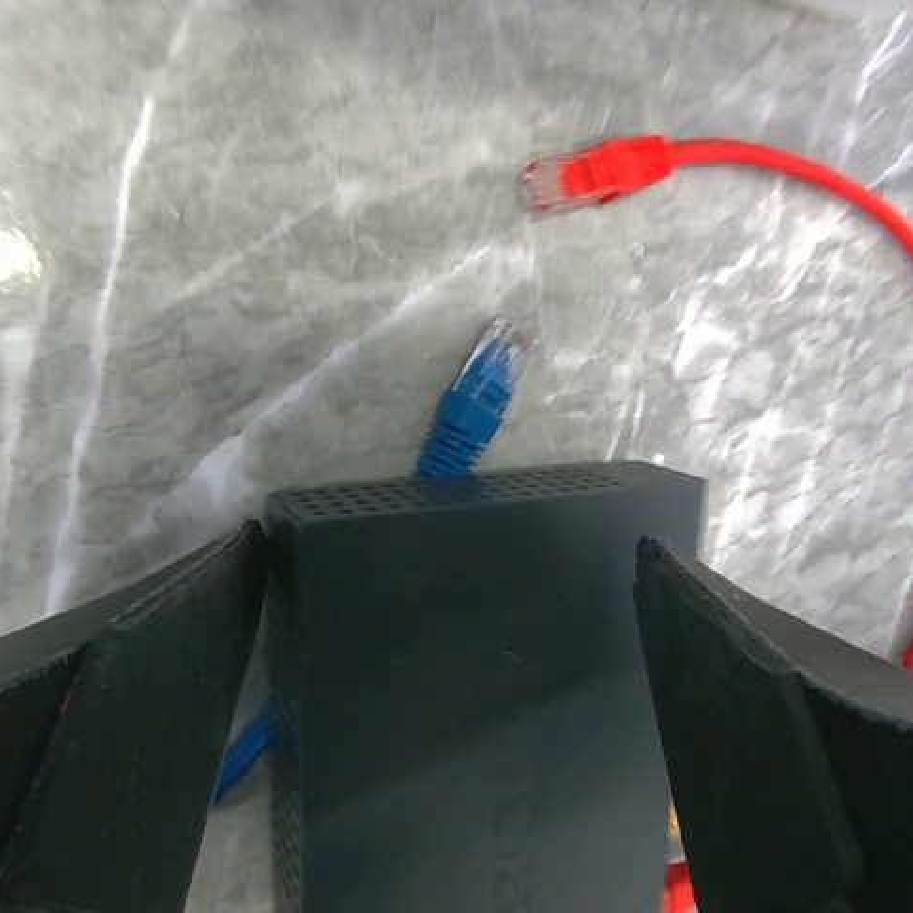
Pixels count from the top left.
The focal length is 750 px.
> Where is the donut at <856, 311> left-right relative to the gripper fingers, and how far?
I can't see the donut here.
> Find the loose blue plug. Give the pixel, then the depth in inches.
<478, 390>, 6.9 inches
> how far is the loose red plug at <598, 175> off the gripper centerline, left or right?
About 1.4 inches to the right, I think.
